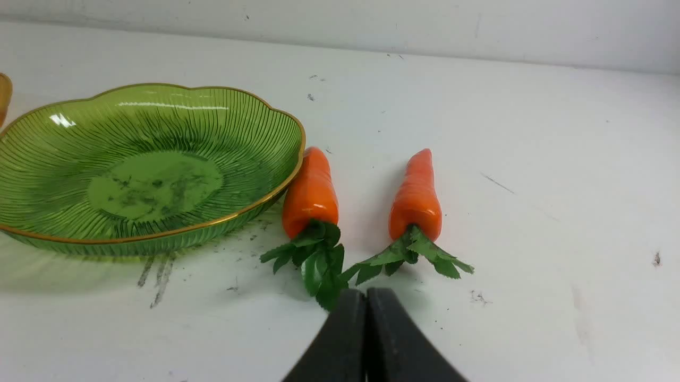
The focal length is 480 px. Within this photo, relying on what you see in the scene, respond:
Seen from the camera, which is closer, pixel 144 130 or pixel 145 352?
pixel 145 352

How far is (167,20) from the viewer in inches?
29.40

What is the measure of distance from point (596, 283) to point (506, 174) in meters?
0.15

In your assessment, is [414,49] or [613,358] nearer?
[613,358]

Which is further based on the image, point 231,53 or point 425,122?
point 231,53

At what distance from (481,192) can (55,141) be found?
1.244 ft

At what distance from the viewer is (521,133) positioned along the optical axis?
536mm

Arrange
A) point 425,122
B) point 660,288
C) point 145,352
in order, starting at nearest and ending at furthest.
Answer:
1. point 145,352
2. point 660,288
3. point 425,122

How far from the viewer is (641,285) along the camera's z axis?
0.35m

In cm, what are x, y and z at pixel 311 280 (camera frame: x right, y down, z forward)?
(-2.5, 5.3, 31.4)

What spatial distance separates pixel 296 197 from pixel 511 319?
0.17 metres

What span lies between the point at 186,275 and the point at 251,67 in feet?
1.31

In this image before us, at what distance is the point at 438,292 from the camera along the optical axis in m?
0.33

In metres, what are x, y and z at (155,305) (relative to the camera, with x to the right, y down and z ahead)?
(-0.124, 0.067, 0.308)

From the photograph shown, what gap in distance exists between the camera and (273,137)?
44.4 cm

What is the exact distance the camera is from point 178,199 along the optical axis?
1.309 feet

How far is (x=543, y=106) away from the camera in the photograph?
0.60 metres

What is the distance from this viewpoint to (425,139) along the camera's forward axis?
0.51m

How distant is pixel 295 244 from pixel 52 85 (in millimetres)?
437

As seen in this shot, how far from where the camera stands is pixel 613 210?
16.66 inches

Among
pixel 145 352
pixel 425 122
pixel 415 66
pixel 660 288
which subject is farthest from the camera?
pixel 415 66

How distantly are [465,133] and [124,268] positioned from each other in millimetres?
362

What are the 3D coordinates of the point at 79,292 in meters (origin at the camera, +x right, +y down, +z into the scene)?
(-0.175, 0.060, 0.313)
